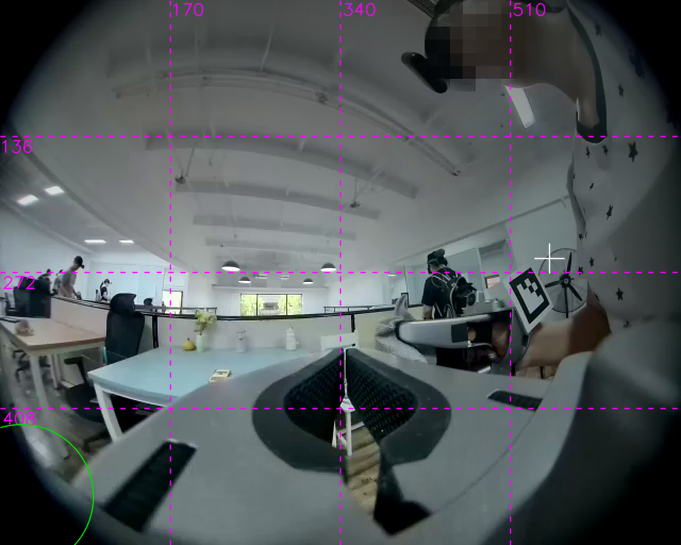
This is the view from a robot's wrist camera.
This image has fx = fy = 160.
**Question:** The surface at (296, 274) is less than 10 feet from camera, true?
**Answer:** no

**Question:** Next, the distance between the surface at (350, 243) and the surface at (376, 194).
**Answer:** approximately 8.6 feet

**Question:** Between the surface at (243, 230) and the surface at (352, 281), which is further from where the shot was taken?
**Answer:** the surface at (352, 281)

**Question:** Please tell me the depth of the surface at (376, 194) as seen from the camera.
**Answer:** approximately 12.1 feet

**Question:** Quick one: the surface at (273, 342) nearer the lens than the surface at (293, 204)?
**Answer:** yes

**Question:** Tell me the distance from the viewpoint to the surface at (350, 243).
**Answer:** approximately 20.2 feet

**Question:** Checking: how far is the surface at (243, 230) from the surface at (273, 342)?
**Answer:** approximately 15.4 feet

